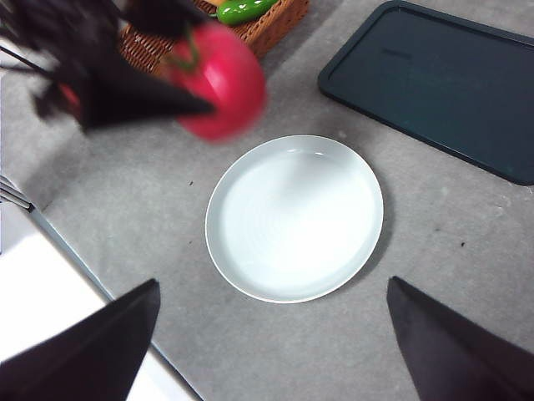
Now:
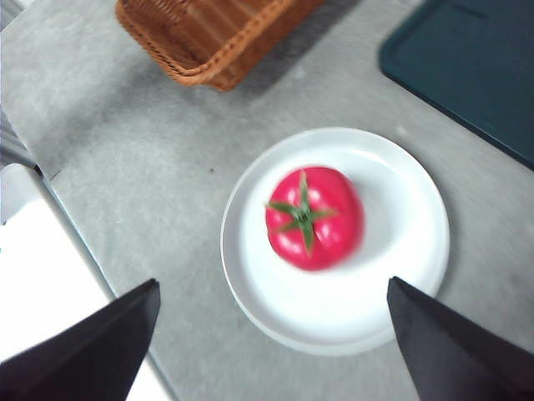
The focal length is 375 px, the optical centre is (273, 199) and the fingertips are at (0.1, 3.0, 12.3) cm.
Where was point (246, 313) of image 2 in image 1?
[233, 287]
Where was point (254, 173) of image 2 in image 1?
[228, 178]
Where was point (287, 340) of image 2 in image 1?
[270, 304]
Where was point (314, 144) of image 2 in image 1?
[275, 150]
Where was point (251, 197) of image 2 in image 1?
[227, 199]
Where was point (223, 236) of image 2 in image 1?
[207, 230]
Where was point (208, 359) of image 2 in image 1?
[202, 334]
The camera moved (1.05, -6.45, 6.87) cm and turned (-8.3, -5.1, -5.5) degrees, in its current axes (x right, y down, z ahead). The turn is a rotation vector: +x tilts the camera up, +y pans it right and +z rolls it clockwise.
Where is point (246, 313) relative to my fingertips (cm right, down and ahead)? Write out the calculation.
Match in image 1: (233, 287)
Lens distortion: small
Corrected for the turn = (233, 287) rotated by (8.3, 5.1, 5.5) degrees = (262, 228)
Disparity in y = 228 − 313 = -85 px
Pixels from centre = 228 − 199 = 29 px
Depth = (focal length × move down − pixels from centre × move ahead) / disparity = (375 × (-6.45) − 29 × 6.87) / (-85) = (-2418.75 − 199.23) / (-85) = -2617.98 / (-85) = 30.8 cm
Right of the camera = (x − centre x) × depth / focal length = (246 − 273) × 30.8 / 375 = -2.2 cm
Down from the camera = (y − centre y) × depth / focal length = (313 − 199) × 30.8 / 375 = 9.4 cm
From the fingertips = (right, down, depth) − fingertips = (-2.2, 9.4, 30.8) − (0.1, 3.0, 12.3) = (-2.3, 6.4, 18.5) cm
Between the fingers? no
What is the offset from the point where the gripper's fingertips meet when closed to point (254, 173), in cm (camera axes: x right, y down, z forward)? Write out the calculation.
Match in image 1: (228, 178)
Lens distortion: small
Corrected for the turn = (228, 178) rotated by (8.3, 5.1, 5.5) degrees = (266, 120)
Disparity in y = 120 − 173 = -53 px
Pixels from centre = 120 − 199 = -79 px
Depth = (focal length × move down − pixels from centre × move ahead) / disparity = (375 × (-6.45) − (-79) × 6.87) / (-53) = (-2418.75 − (-542.73)) / (-53) = -1876.02 / (-53) = 35.4 cm
Right of the camera = (x − centre x) × depth / focal length = (254 − 273) × 35.4 / 375 = -1.8 cm
Down from the camera = (y − centre y) × depth / focal length = (173 − 199) × 35.4 / 375 = -2.5 cm
From the fingertips = (right, down, depth) − fingertips = (-1.8, -2.5, 35.4) − (0.1, 3.0, 12.3) = (-1.9, -5.5, 23.1) cm
Between the fingers? no
